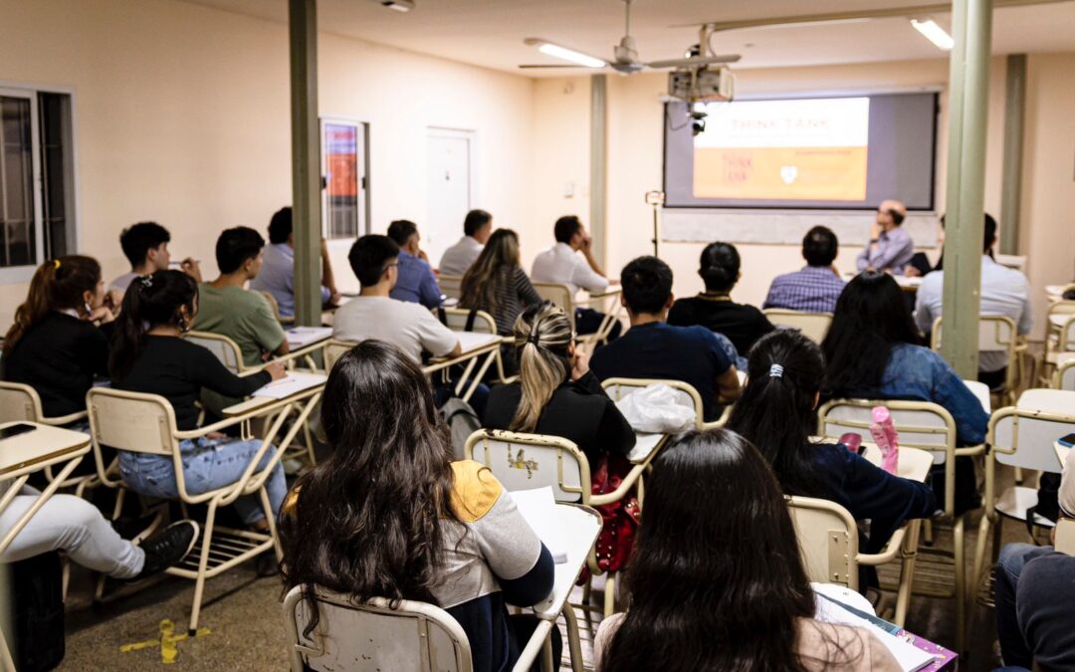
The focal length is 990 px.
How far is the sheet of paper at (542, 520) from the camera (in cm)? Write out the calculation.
Endpoints: (534, 488), (556, 565)
Physical span ~ 17.9 cm
Span in the image = sqrt((556 - 534)**2 + (565 - 488)**2) = 80 px
Depth = focal length * physical span / span in the image = 990 * 17.9 / 80 = 221.5 cm
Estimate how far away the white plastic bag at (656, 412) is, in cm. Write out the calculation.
Endpoints: (619, 409), (695, 410)
Physical span ~ 23.5 cm
Span in the image = sqrt((695 - 619)**2 + (410 - 409)**2) = 76 px
Depth = focal length * physical span / span in the image = 990 * 23.5 / 76 = 306.1 cm
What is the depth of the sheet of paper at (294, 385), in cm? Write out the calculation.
Endpoints: (254, 397), (320, 373)
Physical span ~ 25.6 cm
Span in the image = sqrt((320 - 254)**2 + (397 - 373)**2) = 70 px
Depth = focal length * physical span / span in the image = 990 * 25.6 / 70 = 362.1 cm
